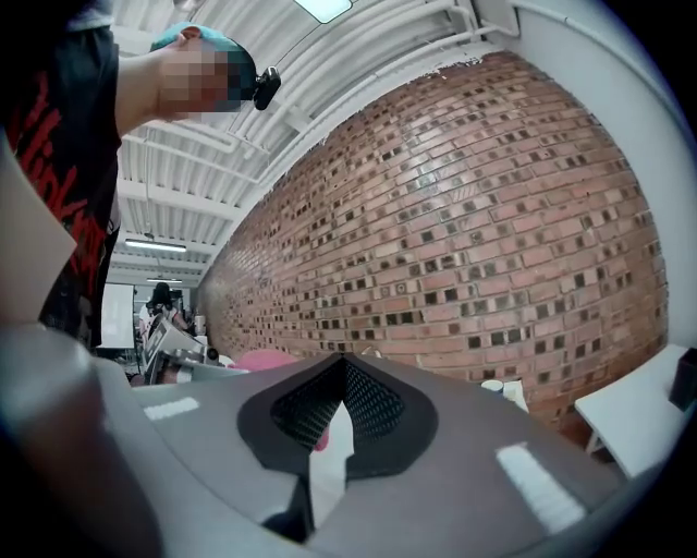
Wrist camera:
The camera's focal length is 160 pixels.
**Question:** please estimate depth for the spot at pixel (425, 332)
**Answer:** The spot at pixel (425, 332) sits about 58.3 cm away.

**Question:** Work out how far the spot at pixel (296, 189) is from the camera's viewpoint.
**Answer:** About 120.9 cm from the camera.

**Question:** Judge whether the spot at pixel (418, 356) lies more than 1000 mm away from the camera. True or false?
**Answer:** false

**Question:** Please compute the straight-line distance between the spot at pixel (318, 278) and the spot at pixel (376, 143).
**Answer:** About 84.6 cm, straight-line.

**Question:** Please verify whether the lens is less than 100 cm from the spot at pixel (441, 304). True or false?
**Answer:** true

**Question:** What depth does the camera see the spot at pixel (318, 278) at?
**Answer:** It's 95.6 cm away.

